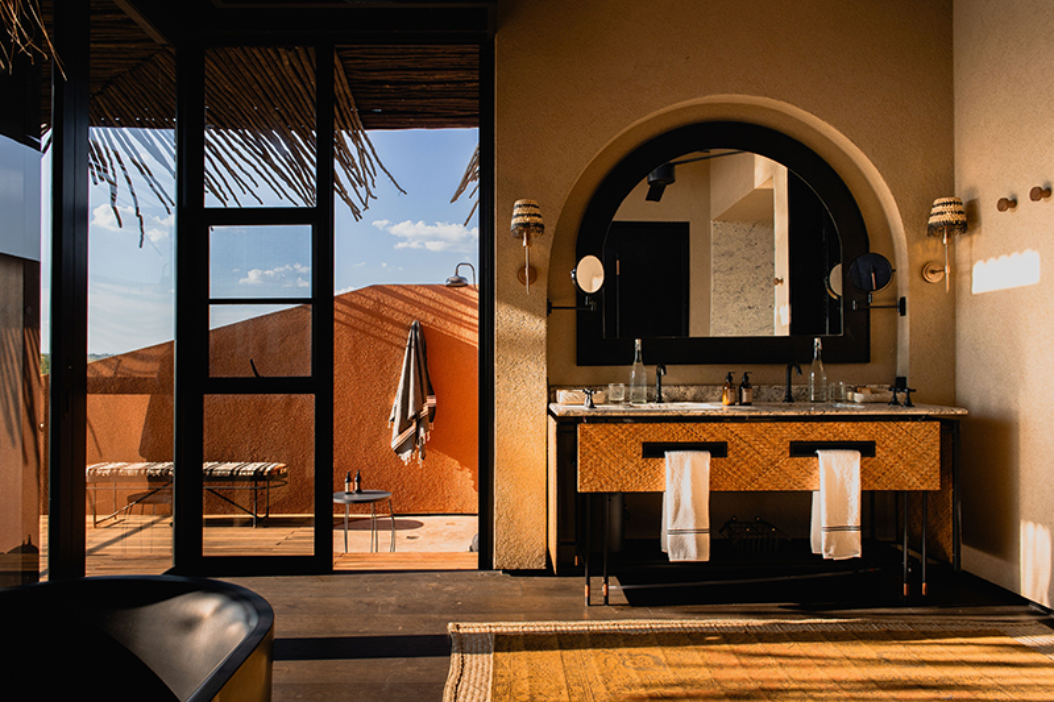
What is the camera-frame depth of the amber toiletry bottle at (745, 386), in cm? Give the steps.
Opposite edges: (745, 371), (746, 405)
Actual size across the line of sight ≈ 16.5 cm
Apparent size = √((746 − 745)² + (405 − 371)²) = 34 px
Focal length ≈ 660 px
Distance from the camera = focal length × actual size ÷ apparent size = 660 × 16.5 ÷ 34 = 320.3 cm
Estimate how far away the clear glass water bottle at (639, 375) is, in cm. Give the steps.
Opposite edges: (638, 338), (638, 404)
Actual size across the line of sight ≈ 33.5 cm
Apparent size = 404 − 338 = 66 px
Distance from the camera = focal length × actual size ÷ apparent size = 660 × 33.5 ÷ 66 = 335.0 cm
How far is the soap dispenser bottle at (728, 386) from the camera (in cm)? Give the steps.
Opposite edges: (728, 372), (728, 405)
Actual size across the line of sight ≈ 16.2 cm
Apparent size = 405 − 372 = 33 px
Distance from the camera = focal length × actual size ÷ apparent size = 660 × 16.2 ÷ 33 = 324.0 cm
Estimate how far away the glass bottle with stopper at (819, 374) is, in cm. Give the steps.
Opposite edges: (817, 337), (817, 402)
Actual size across the line of sight ≈ 33.8 cm
Apparent size = 402 − 337 = 65 px
Distance from the camera = focal length × actual size ÷ apparent size = 660 × 33.8 ÷ 65 = 343.2 cm
